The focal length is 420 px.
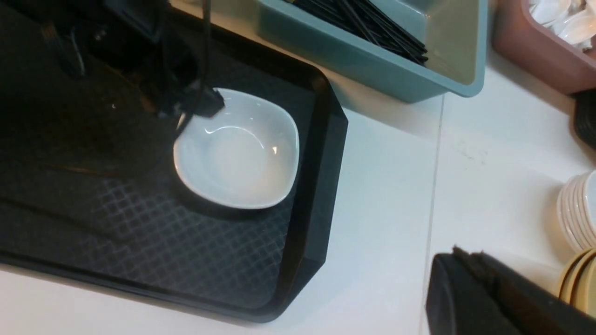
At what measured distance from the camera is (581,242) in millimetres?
548

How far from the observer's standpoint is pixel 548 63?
647mm

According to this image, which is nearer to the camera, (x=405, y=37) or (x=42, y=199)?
(x=42, y=199)

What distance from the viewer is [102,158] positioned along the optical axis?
40.3cm

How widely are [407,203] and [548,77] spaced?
14.05 inches

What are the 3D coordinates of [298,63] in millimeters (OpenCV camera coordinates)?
(-10, -134, 507)

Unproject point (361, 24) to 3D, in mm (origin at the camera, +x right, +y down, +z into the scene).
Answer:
(73, -204, 571)

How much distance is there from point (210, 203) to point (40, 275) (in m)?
0.156

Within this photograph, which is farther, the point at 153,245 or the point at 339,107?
the point at 339,107

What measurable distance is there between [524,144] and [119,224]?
21.90 inches

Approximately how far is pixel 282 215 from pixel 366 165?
0.130m

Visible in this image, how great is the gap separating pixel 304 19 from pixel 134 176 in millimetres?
231

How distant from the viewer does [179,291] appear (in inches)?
15.35

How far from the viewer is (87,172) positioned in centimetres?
39.4

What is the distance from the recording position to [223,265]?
41.1 cm

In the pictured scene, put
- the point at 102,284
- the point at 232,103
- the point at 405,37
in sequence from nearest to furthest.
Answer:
the point at 102,284 < the point at 232,103 < the point at 405,37

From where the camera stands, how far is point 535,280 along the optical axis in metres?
0.551

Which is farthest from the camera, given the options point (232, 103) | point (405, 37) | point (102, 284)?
point (405, 37)

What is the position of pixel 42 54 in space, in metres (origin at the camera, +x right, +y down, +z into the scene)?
(-0.258, -0.118, 0.413)

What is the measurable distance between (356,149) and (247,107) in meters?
0.148

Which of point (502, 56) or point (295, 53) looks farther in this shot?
point (502, 56)

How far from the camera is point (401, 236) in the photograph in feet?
1.645

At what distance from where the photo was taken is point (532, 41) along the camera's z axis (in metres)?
0.618
